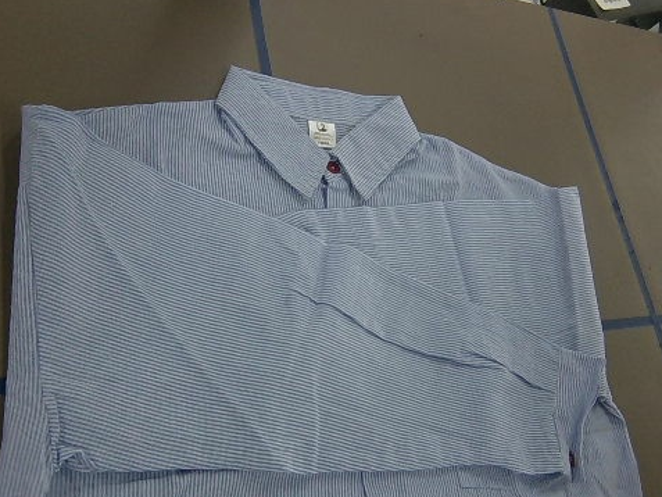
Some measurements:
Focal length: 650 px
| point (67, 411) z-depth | 387 millimeters |
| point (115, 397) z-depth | 405 millimeters |
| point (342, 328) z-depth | 498 millimeters |
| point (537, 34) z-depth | 781 millimeters |
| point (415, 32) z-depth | 680 millimeters |
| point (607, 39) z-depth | 848 millimeters |
